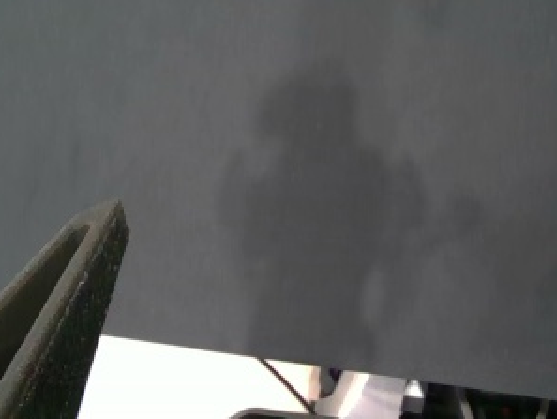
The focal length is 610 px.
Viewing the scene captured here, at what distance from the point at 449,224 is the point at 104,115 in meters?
0.230

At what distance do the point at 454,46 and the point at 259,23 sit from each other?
0.117 metres

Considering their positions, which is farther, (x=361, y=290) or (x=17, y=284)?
(x=361, y=290)

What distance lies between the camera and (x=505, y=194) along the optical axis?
38.1 centimetres

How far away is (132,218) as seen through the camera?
40.5 centimetres

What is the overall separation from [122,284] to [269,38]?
0.188m

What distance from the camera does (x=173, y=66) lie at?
38.1 centimetres

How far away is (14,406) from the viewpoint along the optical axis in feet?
0.247

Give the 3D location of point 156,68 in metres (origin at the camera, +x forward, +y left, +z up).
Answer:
(0.382, 0.074, 0.086)

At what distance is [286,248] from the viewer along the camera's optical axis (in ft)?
1.316

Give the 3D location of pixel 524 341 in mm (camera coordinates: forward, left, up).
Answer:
(401, -167, -89)

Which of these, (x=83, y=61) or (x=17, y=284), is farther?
(x=83, y=61)

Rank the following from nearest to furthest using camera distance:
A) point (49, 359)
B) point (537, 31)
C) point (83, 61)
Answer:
point (49, 359)
point (537, 31)
point (83, 61)

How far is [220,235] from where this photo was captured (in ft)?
1.321

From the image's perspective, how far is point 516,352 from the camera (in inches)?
15.86

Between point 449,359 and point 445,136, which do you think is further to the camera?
point 449,359

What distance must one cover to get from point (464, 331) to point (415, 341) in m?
0.033

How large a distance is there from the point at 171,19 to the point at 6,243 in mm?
185

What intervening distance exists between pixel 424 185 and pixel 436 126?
0.037m

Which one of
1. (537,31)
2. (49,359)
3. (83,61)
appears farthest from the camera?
(83,61)

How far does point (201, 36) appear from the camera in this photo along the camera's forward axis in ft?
1.232

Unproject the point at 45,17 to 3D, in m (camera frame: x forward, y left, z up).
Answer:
(0.381, 0.140, 0.115)

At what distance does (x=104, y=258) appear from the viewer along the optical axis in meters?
0.113
